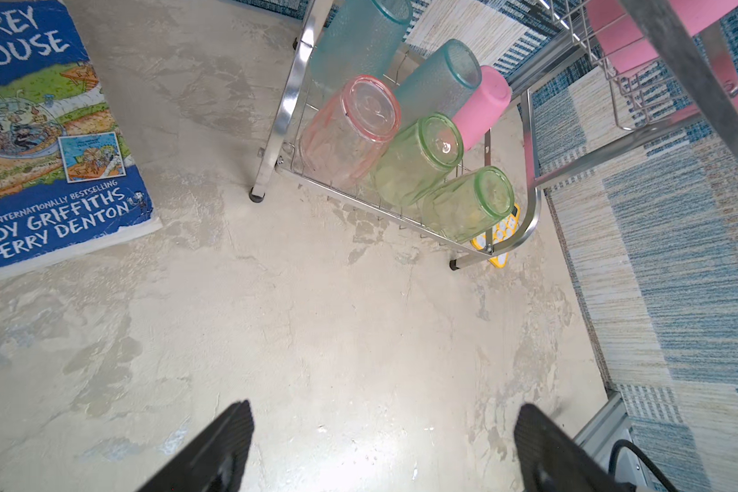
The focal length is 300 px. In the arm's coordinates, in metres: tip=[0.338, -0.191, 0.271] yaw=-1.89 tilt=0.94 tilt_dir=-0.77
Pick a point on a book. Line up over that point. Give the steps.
Book: at (60, 201)
Going straight down, the gripper lands at: (247, 385)
Gap right in the picture: about -0.161 m
Gap up in the picture: about 0.131 m
Picture right, in the arm's axes = (cos(yaw), sin(yaw)) = (cos(-1.89), sin(-1.89)) = (-0.314, -0.949)
Picture up, in the arm's axes = (-sin(yaw), cos(yaw)) = (0.949, -0.314)
Move = gap right * picture right + gap up * picture up = -0.161 * (-0.314, -0.949) + 0.131 * (0.949, -0.314) = (0.175, 0.112) m
New position = tip + move = (0.338, -0.191) + (0.175, 0.112) = (0.513, -0.079) m
Distance to move = sqrt(0.175^2 + 0.112^2) = 0.208 m
Already lined up (within 0.02 m)? 0.208 >= 0.02, so no
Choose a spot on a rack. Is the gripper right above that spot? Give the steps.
Rack: at (701, 84)
Going straight down, the gripper lands at: (247, 385)
Gap right in the picture: about 0.163 m
Gap up in the picture: about 0.149 m
Picture right, in the arm's axes = (cos(yaw), sin(yaw)) = (cos(-1.89), sin(-1.89)) = (-0.314, -0.949)
Picture up, in the arm's axes = (-sin(yaw), cos(yaw)) = (0.949, -0.314)
Move = gap right * picture right + gap up * picture up = 0.163 * (-0.314, -0.949) + 0.149 * (0.949, -0.314) = (0.090, -0.201) m
New position = tip + move = (0.338, -0.191) + (0.090, -0.201) = (0.428, -0.392) m
Distance to move = sqrt(0.090^2 + (-0.201)^2) = 0.220 m
Lined up (within 0.02 m)? 0.220 >= 0.02, so no
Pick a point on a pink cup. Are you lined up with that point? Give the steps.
Pink cup: at (476, 116)
Going straight down, the gripper lands at: (247, 385)
Gap right in the picture: about 0.220 m
Gap up in the picture: about 0.303 m
Picture right, in the arm's axes = (cos(yaw), sin(yaw)) = (cos(-1.89), sin(-1.89)) = (-0.314, -0.949)
Picture up, in the arm's axes = (-sin(yaw), cos(yaw)) = (0.949, -0.314)
Move = gap right * picture right + gap up * picture up = 0.220 * (-0.314, -0.949) + 0.303 * (0.949, -0.314) = (0.218, -0.304) m
New position = tip + move = (0.338, -0.191) + (0.218, -0.304) = (0.556, -0.495) m
Distance to move = sqrt(0.218^2 + (-0.304)^2) = 0.374 m
Lined up (within 0.02 m)? 0.374 >= 0.02, so no
